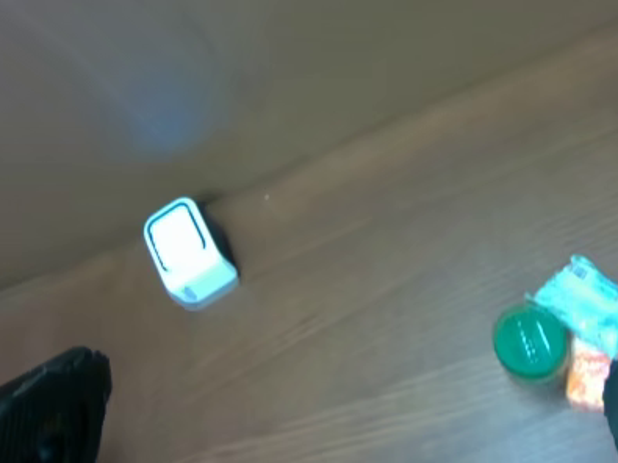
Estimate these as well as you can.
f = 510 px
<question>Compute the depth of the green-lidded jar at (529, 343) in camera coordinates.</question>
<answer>46.6 cm</answer>
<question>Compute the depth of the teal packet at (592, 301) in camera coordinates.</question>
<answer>51.2 cm</answer>
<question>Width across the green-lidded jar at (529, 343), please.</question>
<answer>6.9 cm</answer>
